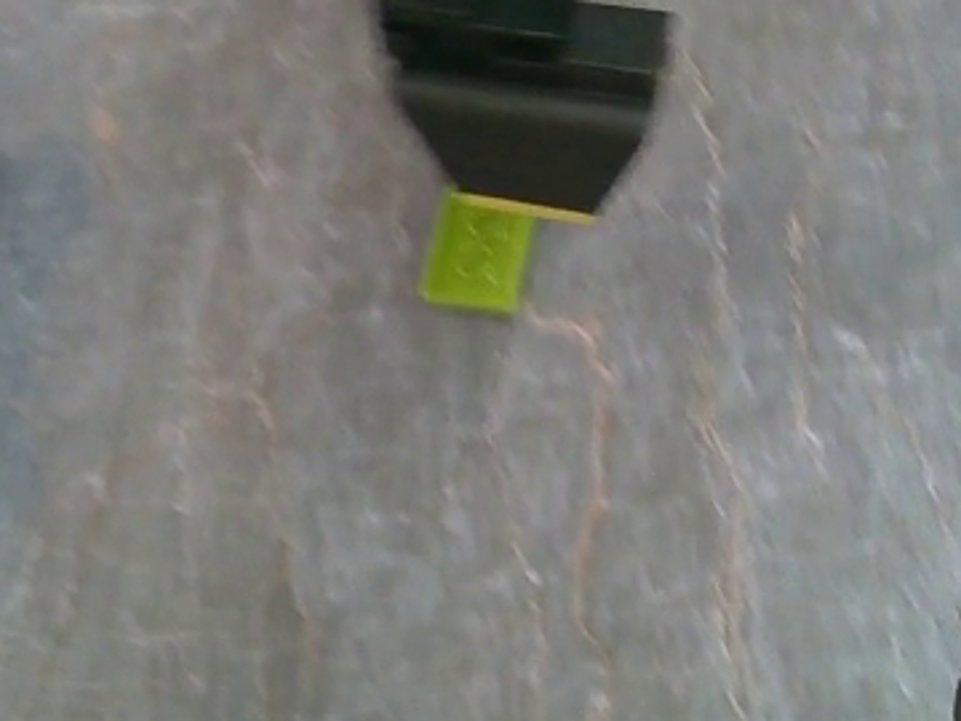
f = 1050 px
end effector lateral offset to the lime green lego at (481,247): 0.6cm to the right.
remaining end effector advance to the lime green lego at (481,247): 25.8cm.
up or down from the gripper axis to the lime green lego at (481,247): Down.
